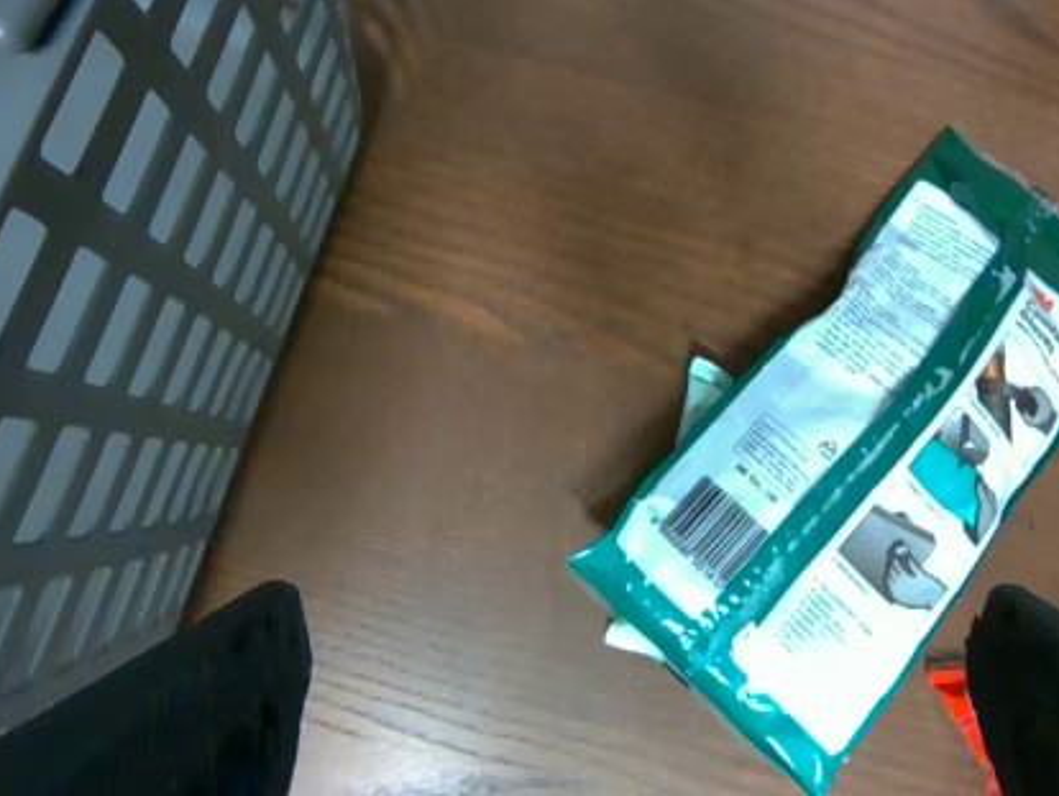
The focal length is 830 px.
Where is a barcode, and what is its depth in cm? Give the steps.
Location: (709, 525)
Endpoints: (679, 502), (746, 562)
Span in pixels = √((746 - 679)² + (562 - 502)²) = 90 px
Physical span ≈ 3.6 cm
Depth = focal length × physical span / span in pixels = 830 × 3.6 / 90 = 33.2 cm
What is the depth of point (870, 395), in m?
0.360
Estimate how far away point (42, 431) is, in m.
0.170
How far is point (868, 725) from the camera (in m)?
0.340
